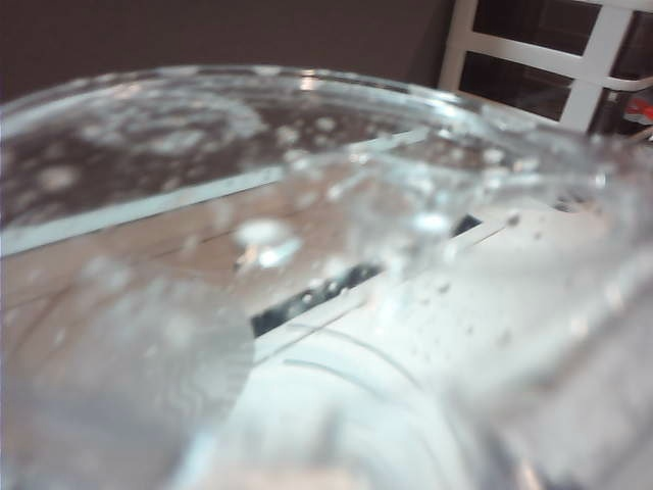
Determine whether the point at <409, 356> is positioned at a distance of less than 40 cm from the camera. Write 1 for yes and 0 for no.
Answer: 1
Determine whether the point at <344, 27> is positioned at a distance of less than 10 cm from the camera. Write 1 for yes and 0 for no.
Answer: 0
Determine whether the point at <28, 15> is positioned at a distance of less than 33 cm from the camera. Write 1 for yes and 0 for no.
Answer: 1
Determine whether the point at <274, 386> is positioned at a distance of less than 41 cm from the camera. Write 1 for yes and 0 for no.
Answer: 1
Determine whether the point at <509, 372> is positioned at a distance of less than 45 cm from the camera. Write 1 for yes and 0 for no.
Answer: 1
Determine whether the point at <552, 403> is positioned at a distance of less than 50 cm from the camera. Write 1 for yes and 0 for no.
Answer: 1
